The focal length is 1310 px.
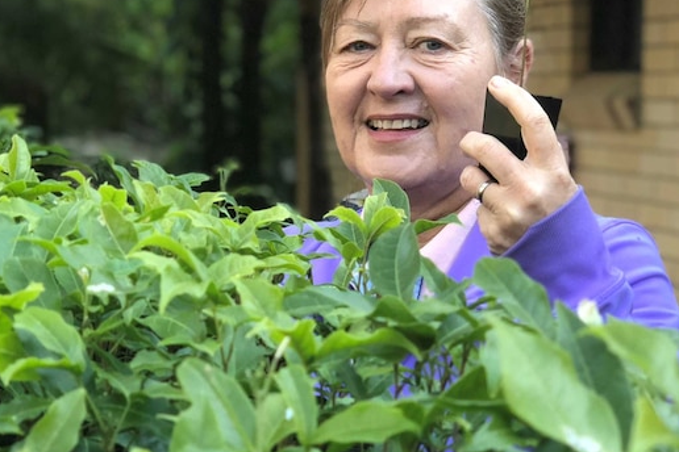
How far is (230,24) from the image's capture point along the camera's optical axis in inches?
569

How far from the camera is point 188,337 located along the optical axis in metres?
0.99

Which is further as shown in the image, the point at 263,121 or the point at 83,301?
the point at 263,121

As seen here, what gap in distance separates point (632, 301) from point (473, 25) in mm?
678

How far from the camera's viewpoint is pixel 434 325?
92 cm

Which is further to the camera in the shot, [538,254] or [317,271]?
[317,271]

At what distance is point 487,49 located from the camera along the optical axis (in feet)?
7.18

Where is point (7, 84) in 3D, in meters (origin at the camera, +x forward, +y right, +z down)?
(13.57, -3.49, -1.48)

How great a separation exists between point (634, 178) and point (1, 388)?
199 inches

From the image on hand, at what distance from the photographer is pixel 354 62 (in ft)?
7.35

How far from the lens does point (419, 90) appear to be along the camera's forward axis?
7.07 ft

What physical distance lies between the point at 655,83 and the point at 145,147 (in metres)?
9.43

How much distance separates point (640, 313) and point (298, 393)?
96 centimetres

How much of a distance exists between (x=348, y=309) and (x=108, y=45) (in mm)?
16418

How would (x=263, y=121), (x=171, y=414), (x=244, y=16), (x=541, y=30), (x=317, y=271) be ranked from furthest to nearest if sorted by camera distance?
1. (x=263, y=121)
2. (x=244, y=16)
3. (x=541, y=30)
4. (x=317, y=271)
5. (x=171, y=414)

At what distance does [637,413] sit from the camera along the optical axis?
2.37ft

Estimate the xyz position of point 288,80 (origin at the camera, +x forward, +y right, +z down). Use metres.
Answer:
(14.47, -0.56, -1.61)

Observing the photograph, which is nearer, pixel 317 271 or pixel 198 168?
pixel 317 271

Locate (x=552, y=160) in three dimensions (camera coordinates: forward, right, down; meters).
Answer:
(1.53, 0.25, -0.08)

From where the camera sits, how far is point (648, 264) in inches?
73.7

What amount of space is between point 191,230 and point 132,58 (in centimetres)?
1618

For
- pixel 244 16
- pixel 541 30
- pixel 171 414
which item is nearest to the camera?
pixel 171 414

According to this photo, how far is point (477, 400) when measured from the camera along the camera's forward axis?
87 centimetres
